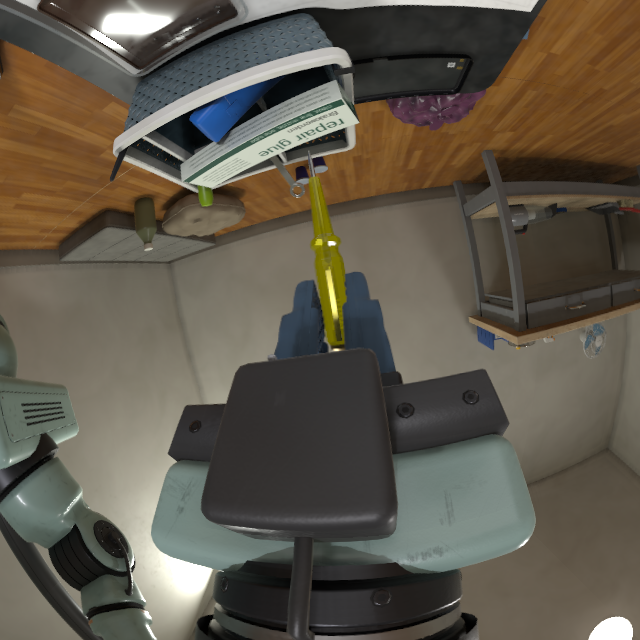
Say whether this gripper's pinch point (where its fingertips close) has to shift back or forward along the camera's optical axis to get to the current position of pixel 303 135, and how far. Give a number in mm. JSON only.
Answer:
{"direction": "forward", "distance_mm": 31}

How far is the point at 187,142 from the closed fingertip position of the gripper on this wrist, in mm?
215

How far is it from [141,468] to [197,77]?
1.775m

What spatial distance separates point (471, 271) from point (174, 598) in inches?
112.93

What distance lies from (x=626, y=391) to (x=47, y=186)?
150.42 inches

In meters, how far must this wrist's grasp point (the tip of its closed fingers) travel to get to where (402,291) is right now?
1.583

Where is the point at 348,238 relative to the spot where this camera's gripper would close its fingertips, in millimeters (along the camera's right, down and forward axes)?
(167, -487, 1494)

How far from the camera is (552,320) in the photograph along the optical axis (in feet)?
3.258

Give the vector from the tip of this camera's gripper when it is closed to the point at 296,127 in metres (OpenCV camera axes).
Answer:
(-0.026, -0.132, 0.017)

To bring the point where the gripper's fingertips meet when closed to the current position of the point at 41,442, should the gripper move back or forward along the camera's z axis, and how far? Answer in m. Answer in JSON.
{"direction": "forward", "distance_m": 0.039}

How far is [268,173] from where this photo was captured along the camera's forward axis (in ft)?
3.232

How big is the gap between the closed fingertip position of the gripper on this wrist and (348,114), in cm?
13.9

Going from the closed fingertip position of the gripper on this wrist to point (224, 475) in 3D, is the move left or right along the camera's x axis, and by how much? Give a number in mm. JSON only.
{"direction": "left", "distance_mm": 24}

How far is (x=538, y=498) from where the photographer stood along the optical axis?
4.873 ft

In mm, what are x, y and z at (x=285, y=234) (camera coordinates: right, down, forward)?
(-220, -545, 1707)

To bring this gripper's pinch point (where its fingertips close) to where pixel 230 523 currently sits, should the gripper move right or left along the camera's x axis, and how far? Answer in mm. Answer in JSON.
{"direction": "left", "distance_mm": 22}

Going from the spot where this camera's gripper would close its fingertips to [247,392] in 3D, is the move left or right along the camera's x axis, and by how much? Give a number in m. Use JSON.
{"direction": "left", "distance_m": 0.022}

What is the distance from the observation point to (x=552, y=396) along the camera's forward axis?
1.568 m

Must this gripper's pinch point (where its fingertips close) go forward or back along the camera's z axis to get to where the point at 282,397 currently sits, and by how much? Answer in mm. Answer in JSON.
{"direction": "back", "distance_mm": 108}

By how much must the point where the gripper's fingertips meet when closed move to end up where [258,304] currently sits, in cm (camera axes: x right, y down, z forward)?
(-41.5, -8.9, 164.9)
